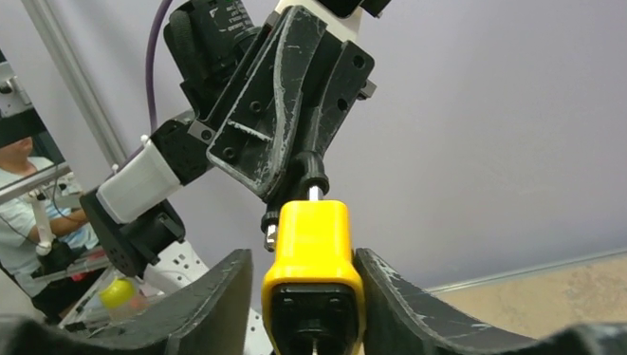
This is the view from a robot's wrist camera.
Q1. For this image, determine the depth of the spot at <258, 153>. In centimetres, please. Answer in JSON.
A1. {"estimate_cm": 20.9}

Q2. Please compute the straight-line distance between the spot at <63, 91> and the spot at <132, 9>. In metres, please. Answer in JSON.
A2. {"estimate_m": 0.342}

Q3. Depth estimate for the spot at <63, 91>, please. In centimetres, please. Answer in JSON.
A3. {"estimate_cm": 87.3}

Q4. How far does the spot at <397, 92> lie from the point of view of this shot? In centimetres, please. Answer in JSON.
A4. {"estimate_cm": 68.0}

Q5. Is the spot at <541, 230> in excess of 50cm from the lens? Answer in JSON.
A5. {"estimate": true}

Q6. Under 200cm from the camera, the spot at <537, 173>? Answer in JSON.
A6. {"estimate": true}

